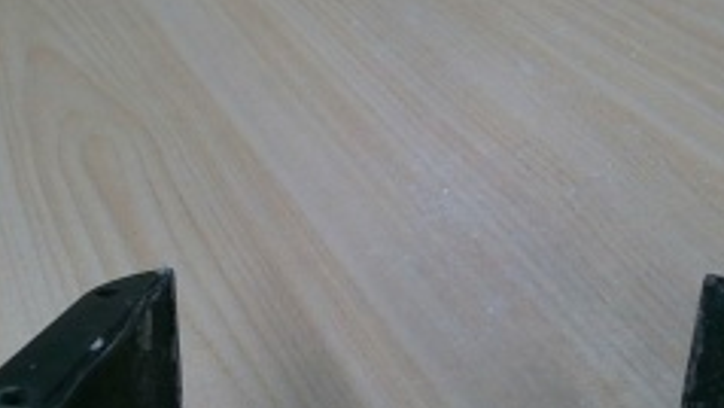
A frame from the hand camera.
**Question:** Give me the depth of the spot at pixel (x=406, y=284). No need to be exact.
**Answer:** 14 cm from the camera.

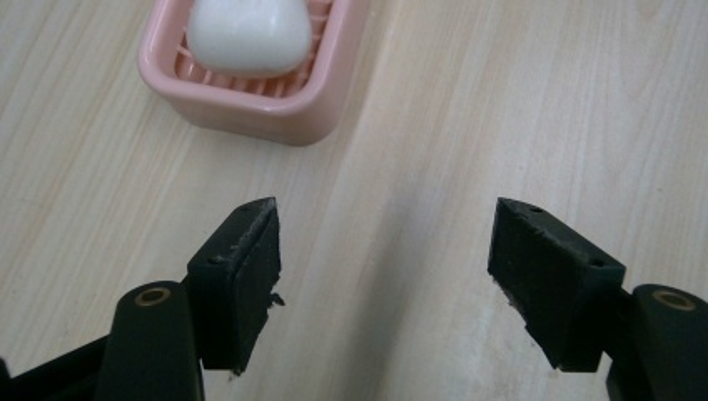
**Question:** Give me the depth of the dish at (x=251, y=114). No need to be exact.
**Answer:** 15 cm from the camera.

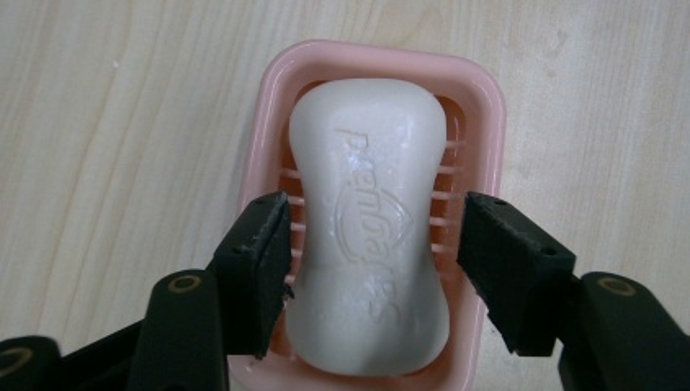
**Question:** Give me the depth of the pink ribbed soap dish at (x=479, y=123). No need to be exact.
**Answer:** 12 cm from the camera.

